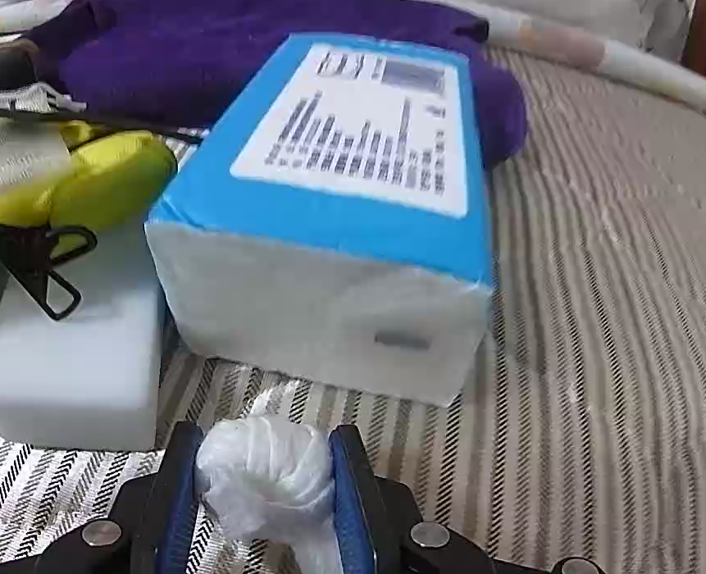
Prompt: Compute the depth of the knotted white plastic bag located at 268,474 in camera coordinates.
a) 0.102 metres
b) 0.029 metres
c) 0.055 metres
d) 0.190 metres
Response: a

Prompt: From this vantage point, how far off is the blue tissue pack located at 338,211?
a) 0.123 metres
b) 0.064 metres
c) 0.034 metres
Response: a

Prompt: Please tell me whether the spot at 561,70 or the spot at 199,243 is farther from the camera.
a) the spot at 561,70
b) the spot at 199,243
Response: a

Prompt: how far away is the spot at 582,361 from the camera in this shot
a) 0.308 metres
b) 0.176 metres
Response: b

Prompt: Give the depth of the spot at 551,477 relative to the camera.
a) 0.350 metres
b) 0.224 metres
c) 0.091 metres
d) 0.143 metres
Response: d

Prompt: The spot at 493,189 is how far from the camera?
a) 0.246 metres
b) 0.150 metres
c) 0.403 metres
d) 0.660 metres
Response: a

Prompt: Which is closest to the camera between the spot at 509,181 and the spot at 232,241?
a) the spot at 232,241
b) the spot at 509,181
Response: a

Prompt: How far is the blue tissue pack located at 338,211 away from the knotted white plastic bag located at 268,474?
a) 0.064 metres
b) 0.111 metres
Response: a

